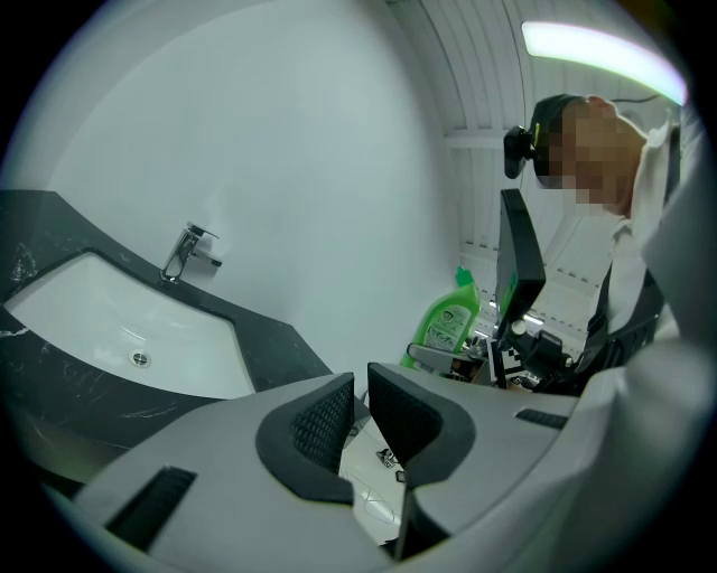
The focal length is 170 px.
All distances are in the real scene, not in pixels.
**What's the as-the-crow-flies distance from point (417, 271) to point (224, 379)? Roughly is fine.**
153 cm

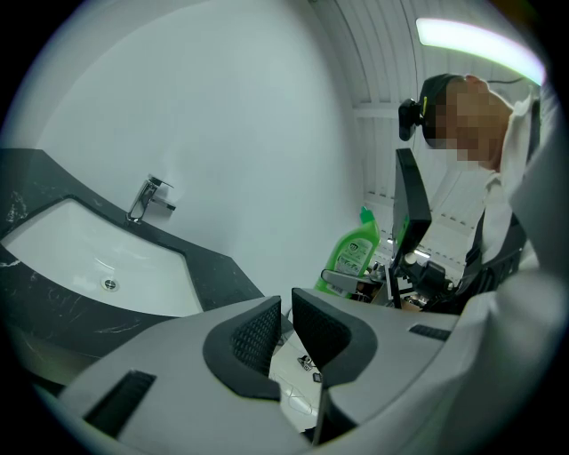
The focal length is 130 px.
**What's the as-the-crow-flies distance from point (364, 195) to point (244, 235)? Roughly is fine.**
269 cm

